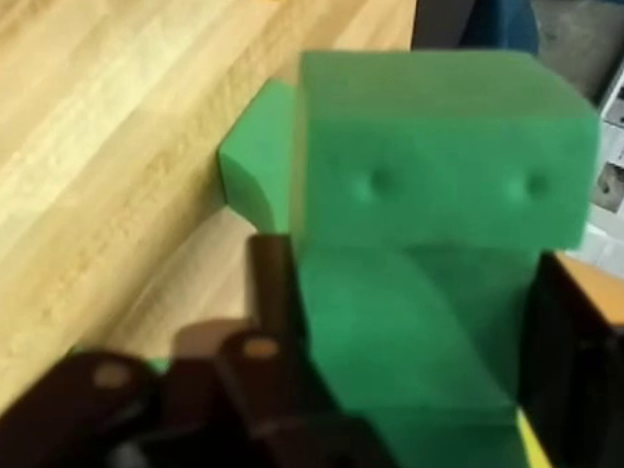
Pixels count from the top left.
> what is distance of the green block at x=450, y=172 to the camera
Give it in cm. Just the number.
14.2
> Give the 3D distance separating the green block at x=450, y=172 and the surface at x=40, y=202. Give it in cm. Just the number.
12.6
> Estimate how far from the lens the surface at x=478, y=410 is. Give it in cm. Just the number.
15.9
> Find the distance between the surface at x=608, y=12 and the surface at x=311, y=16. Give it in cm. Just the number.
437.8
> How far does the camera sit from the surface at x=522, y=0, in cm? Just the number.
347.9
